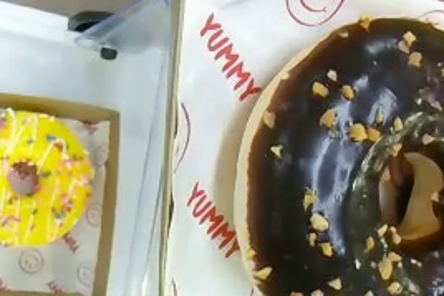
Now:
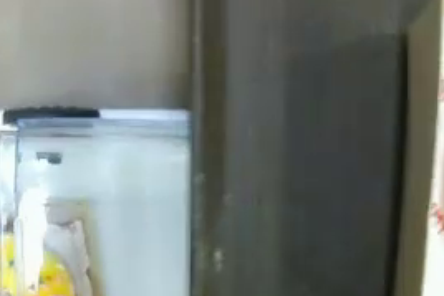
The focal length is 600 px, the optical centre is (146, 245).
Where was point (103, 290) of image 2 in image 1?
[115, 181]
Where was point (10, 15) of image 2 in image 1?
out of view
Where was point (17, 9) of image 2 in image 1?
out of view
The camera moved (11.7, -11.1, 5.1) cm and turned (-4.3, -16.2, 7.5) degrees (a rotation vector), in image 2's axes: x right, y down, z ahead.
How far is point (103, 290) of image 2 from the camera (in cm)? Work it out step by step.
Same point in image 1: (115, 181)
Lens distortion: small
Corrected for the turn = (115, 181) rotated by (4.3, 16.2, -7.5) degrees = (276, 126)
Parallax in x = 276 - 103 = 173 px
Pixels from centre = 276 - 146 = 130 px
Depth = (focal length * move right - pixels from centre * move ahead) / parallax = (600 * 11.7 - 130 * 5.1) / 173 = (7020 - 663) / 173 = 6357 / 173 = 36.7 cm
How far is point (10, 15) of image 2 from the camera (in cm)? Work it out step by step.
Same point in image 1: out of view, so can't triangulate
Estimated depth: about 35.6 cm
